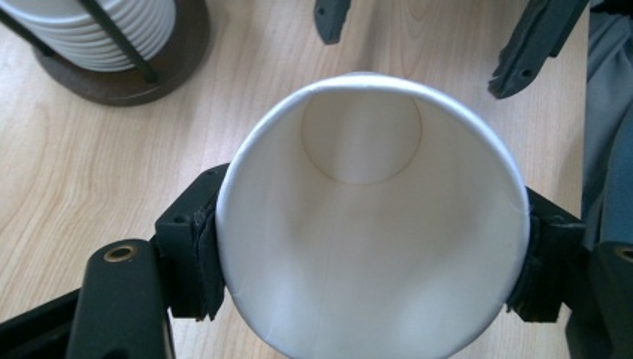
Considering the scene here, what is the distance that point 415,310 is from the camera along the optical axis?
0.277 feet

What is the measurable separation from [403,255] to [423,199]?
0.018 meters

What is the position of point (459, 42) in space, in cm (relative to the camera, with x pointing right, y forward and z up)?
(10.0, 22.6, 9.6)

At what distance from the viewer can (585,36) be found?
9.14 inches

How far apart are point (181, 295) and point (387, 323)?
0.052 meters

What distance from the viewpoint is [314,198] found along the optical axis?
0.369 feet

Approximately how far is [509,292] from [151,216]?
0.607 feet

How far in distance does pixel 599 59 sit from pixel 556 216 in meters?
0.258

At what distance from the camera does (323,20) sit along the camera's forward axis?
0.132 meters

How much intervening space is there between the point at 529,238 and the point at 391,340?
0.040 meters

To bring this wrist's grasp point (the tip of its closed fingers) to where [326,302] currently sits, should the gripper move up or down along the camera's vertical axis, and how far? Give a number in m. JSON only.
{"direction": "down", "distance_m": 0.032}

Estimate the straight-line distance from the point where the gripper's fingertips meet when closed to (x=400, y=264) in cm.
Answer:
3.2

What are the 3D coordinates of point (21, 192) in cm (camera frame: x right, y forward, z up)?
(-17.4, 18.9, -0.7)

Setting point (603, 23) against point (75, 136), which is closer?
point (75, 136)

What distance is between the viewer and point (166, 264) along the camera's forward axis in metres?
0.064

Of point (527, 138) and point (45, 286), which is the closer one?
point (45, 286)

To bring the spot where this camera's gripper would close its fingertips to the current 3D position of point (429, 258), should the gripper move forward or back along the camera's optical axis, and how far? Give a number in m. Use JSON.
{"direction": "back", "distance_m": 0.020}

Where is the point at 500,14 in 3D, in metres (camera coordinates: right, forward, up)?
(0.133, 0.232, 0.119)

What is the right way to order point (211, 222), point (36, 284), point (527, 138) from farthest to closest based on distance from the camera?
point (527, 138) → point (36, 284) → point (211, 222)

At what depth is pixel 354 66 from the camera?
0.217 m

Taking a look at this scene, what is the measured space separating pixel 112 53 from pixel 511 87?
0.196 m

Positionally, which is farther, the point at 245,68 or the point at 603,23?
the point at 603,23

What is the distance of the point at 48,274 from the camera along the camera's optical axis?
18.2 centimetres

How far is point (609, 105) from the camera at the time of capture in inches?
8.74

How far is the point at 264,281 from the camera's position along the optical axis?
83 mm

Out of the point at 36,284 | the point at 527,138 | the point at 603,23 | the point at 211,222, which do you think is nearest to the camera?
the point at 211,222

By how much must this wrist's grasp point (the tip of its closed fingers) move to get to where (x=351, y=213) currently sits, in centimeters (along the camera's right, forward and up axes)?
(0.3, 0.4, -1.0)
